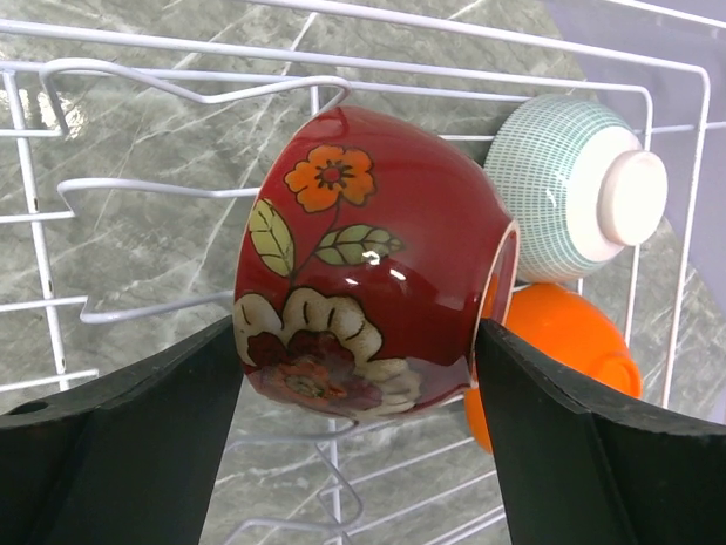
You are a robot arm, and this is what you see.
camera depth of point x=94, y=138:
0.19 metres.
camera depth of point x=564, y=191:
0.23 metres.
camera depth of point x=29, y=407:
0.08 metres.
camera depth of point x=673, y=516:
0.05 metres.
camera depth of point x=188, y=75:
0.20 metres.
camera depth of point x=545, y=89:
0.29 metres.
